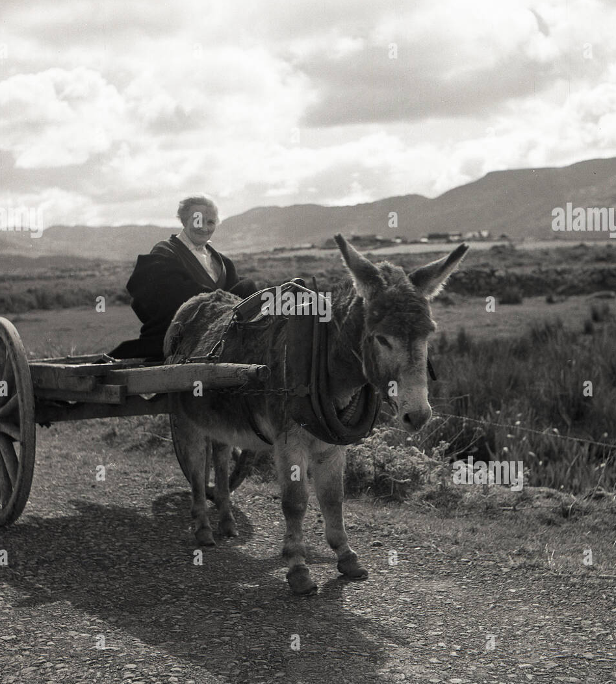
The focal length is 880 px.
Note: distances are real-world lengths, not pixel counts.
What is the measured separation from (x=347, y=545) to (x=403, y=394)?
5.47 ft

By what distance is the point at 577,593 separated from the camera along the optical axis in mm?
5277

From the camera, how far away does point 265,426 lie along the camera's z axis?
552cm

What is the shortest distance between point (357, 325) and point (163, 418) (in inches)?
232

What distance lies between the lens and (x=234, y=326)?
5923 millimetres

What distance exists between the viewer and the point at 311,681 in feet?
13.2

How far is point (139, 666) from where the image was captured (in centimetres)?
421

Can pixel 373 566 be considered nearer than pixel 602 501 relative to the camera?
Yes

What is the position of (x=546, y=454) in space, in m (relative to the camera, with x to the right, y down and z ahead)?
(2.48, 1.17, 9.17)

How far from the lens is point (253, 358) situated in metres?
5.68

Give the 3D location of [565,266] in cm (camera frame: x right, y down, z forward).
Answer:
(1326, -388, 4541)

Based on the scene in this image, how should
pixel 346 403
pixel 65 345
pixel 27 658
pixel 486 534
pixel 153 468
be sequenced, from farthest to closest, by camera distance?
pixel 65 345 → pixel 153 468 → pixel 486 534 → pixel 346 403 → pixel 27 658

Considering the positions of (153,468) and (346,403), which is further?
(153,468)

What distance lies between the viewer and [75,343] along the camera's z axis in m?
21.9

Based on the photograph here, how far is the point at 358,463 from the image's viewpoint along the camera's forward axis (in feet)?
26.0

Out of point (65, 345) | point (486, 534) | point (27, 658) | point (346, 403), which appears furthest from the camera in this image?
point (65, 345)

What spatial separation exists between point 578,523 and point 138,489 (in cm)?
389

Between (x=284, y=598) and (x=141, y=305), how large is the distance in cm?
309

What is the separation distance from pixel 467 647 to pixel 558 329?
12.6m

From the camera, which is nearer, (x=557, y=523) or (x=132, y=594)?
(x=132, y=594)

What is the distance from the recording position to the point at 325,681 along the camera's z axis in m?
4.04

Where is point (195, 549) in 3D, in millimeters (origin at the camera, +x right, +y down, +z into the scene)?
(-802, 1483, 6290)

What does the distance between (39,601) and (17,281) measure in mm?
75592
